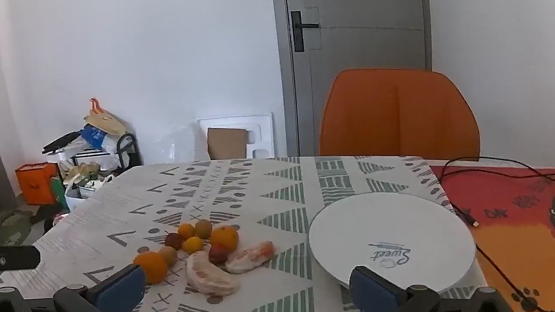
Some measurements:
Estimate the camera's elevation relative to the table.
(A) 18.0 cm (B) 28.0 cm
B
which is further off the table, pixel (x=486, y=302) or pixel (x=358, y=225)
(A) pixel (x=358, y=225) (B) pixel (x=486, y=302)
B
